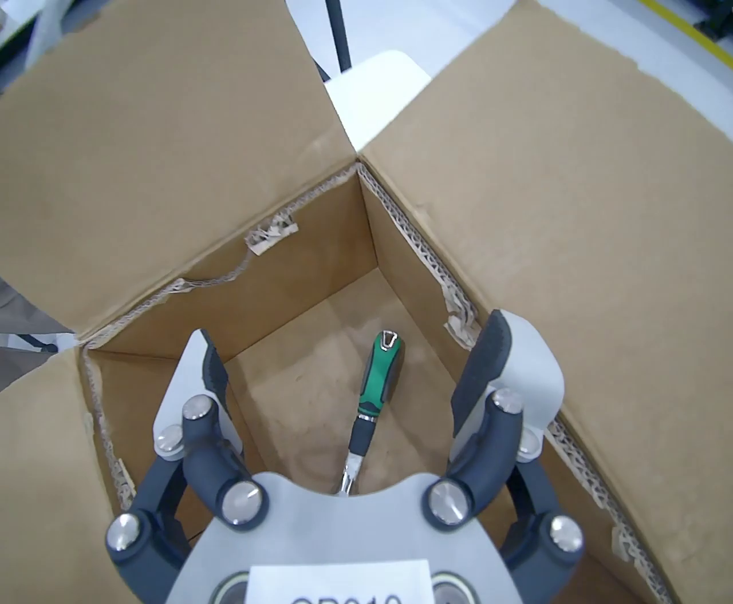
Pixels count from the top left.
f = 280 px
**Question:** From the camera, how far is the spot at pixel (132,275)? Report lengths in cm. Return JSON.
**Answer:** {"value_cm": 17}

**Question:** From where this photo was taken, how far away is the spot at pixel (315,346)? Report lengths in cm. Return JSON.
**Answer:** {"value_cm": 30}

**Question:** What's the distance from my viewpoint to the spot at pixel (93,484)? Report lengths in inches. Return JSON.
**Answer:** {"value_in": 6}

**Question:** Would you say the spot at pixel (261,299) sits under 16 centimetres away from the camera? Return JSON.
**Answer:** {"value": false}

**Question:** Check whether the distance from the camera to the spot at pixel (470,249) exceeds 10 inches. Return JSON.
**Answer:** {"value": false}

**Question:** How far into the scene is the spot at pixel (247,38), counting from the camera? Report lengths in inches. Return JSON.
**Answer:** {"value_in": 5}

